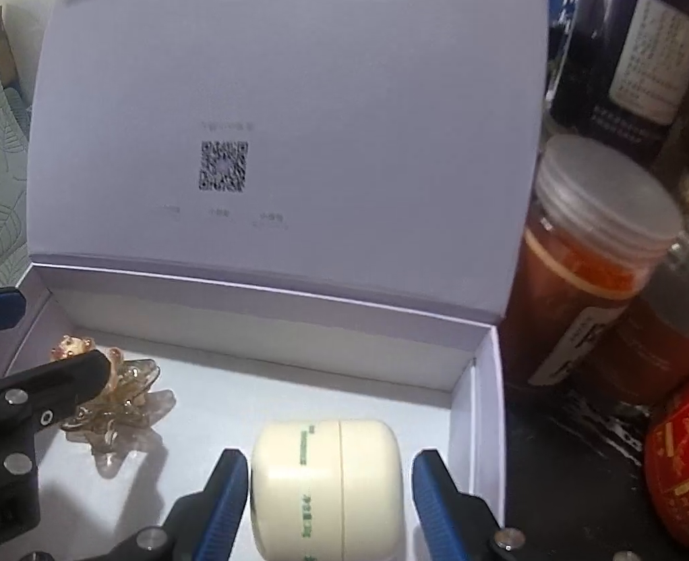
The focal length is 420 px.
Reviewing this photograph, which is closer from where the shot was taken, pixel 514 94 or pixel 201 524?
pixel 201 524

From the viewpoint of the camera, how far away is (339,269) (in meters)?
0.15

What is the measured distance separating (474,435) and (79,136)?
0.680 feet

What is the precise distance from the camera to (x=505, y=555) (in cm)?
6.3

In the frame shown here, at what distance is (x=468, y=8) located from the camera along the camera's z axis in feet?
0.40

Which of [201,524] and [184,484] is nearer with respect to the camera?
[201,524]

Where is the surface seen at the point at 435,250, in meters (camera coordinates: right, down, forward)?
(0.032, -0.011, 0.145)

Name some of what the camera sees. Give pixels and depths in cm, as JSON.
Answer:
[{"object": "cream jar", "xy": [325, 491], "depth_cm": 10.1}]

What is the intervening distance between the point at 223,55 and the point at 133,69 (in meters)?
0.04

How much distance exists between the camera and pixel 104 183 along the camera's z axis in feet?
0.50

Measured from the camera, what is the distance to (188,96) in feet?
0.46

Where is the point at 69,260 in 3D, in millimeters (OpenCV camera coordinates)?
(-129, -14, 165)

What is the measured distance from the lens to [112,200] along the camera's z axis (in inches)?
6.09

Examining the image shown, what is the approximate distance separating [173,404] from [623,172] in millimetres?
219

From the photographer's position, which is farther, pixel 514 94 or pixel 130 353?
pixel 130 353

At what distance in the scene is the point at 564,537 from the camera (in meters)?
0.14

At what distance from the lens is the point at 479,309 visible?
0.15 meters

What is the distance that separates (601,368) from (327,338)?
0.442 ft
